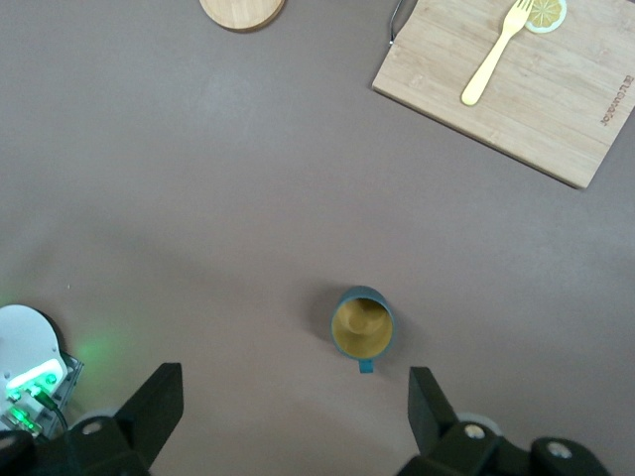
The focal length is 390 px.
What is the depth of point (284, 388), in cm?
59.8
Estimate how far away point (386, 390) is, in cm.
58.1
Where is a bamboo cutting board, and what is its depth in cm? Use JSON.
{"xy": [557, 103], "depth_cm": 51.9}
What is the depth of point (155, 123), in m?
0.599
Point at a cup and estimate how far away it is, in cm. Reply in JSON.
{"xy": [362, 321], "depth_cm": 56.8}
